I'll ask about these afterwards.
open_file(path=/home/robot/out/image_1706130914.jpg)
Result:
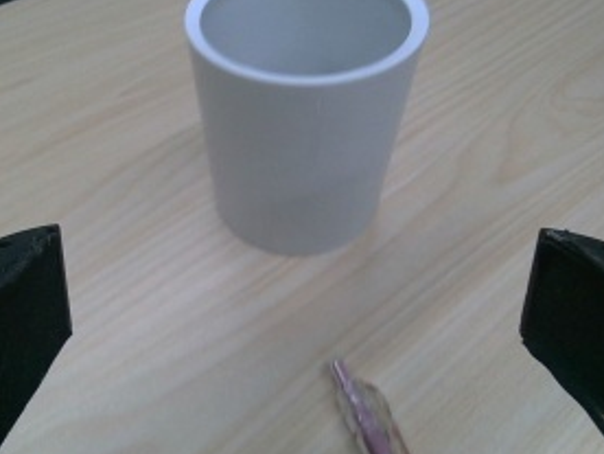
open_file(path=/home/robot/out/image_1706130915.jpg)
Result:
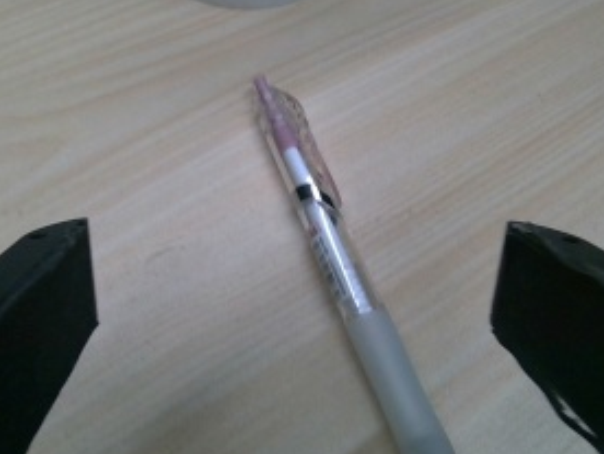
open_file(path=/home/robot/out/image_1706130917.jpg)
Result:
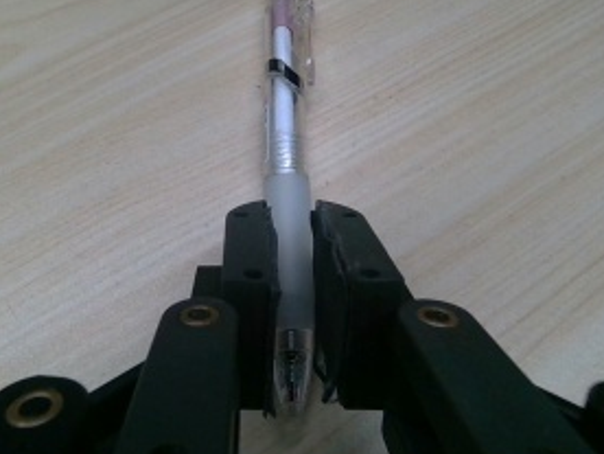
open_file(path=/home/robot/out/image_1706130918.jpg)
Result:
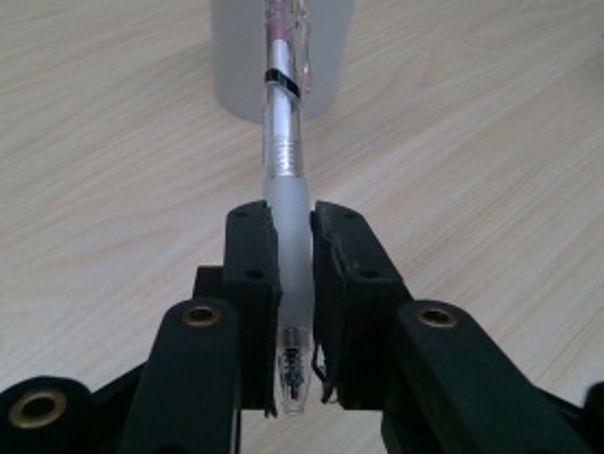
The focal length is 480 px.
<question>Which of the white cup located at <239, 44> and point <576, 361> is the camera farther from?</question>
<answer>the white cup located at <239, 44></answer>
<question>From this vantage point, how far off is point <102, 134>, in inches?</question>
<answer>roughly 10.9in</answer>
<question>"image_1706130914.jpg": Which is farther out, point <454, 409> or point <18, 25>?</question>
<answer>point <18, 25></answer>
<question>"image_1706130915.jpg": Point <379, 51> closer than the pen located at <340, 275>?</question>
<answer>no</answer>
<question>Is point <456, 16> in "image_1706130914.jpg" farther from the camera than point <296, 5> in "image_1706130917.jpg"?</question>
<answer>yes</answer>
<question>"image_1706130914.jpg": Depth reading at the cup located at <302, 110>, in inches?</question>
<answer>roughly 6.0in</answer>
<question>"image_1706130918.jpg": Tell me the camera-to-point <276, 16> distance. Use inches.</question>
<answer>roughly 6.3in</answer>
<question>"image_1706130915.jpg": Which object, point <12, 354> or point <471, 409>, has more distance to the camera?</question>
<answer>point <471, 409></answer>
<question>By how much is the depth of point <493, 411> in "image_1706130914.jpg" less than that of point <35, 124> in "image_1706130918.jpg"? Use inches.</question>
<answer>3.7in</answer>
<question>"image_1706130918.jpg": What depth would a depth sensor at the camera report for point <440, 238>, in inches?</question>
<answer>roughly 10.1in</answer>
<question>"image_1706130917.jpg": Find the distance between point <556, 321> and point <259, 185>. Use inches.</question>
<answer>roughly 2.9in</answer>
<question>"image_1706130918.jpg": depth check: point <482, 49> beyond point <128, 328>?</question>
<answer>yes</answer>
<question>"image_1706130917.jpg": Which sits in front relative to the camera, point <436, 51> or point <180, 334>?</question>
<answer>point <180, 334></answer>
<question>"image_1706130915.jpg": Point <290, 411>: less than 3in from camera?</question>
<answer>no</answer>
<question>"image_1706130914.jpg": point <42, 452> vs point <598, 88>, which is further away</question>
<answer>point <598, 88></answer>
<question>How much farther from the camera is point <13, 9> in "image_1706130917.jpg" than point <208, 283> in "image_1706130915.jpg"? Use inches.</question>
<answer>1.1in</answer>
